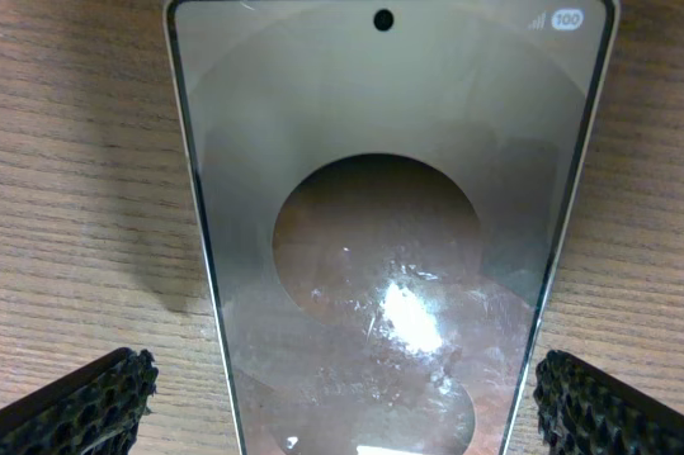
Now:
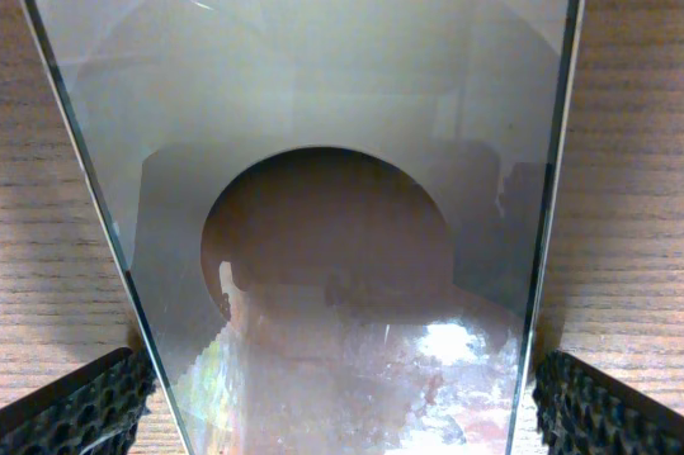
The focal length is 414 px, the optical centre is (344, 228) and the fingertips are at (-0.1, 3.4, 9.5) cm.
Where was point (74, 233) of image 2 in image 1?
[159, 195]
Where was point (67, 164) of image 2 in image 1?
[169, 136]
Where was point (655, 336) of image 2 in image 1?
[630, 347]
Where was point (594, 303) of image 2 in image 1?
[584, 312]
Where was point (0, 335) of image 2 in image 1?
[73, 274]
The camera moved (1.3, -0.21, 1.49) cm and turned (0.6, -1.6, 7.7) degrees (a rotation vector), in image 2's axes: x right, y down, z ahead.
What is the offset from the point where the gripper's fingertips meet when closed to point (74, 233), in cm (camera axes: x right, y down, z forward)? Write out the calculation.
Match in image 1: (159, 195)
Lens distortion: small
Corrected for the turn = (159, 195) rotated by (-0.6, 1.6, -7.7) degrees = (170, 224)
Shift in x = 170 - 74 = 96 px
Pixels from centre = 170 - 344 = -174 px
Depth = (focal length * move right - pixels from centre * move ahead) / shift = (414 * 1.3 - (-174) * 1.49) / 96 = (538.2 - (-259.26)) / 96 = 797.46 / 96 = 8.3 cm
Right of the camera = (x - centre x) * depth / focal length = (74 - 344) * 8.3 / 414 = -5.4 cm
Down from the camera = (y - centre y) * depth / focal length = (233 - 228) * 8.3 / 414 = 0.1 cm
Offset = (right, down, depth) - fingertips = (-5.4, 0.1, 8.3) - (-0.1, 3.4, 9.5) = (-5.3, -3.3, -1.2) cm
Between the fingers? no
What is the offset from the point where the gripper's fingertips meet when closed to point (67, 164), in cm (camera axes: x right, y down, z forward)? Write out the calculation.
Match in image 1: (169, 136)
Lens distortion: small
Corrected for the turn = (169, 136) rotated by (-0.6, 1.6, -7.7) degrees = (173, 165)
Shift in x = 173 - 67 = 106 px
Pixels from centre = 173 - 344 = -171 px
Depth = (focal length * move right - pixels from centre * move ahead) / shift = (414 * 1.3 - (-171) * 1.49) / 106 = (538.2 - (-254.79)) / 106 = 792.99 / 106 = 7.5 cm
Right of the camera = (x - centre x) * depth / focal length = (67 - 344) * 7.5 / 414 = -5.0 cm
Down from the camera = (y - centre y) * depth / focal length = (164 - 228) * 7.5 / 414 = -1.2 cm
Offset = (right, down, depth) - fingertips = (-5.0, -1.2, 7.5) - (-0.1, 3.4, 9.5) = (-4.9, -4.6, -2.0) cm
Between the fingers? no
